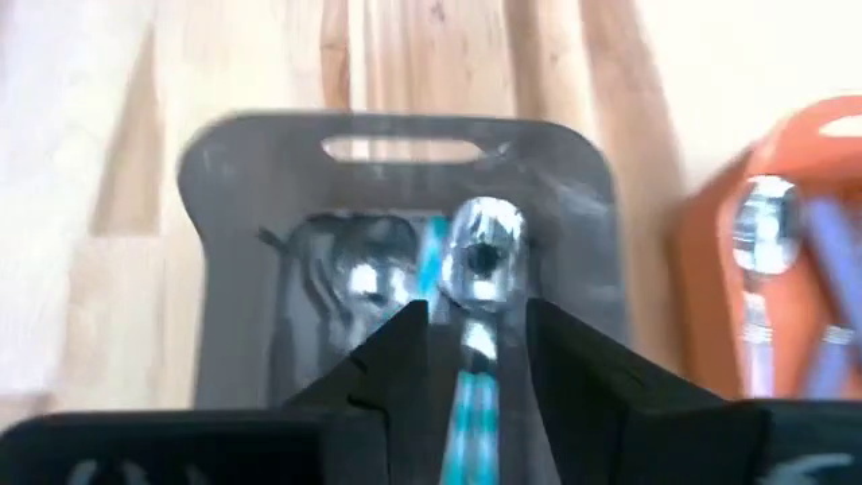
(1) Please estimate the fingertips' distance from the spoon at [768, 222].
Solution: Distance from the fingertips to the spoon at [768, 222]: 0.177 m.
